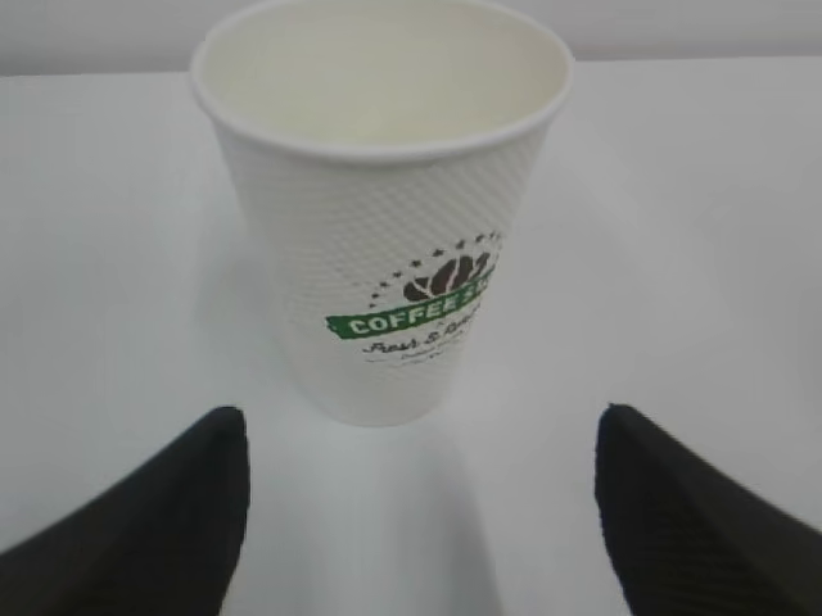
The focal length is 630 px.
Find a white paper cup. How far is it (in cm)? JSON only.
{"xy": [380, 127], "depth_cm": 20.8}
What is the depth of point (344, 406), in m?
0.208
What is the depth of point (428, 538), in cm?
18.9
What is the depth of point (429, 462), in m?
0.208
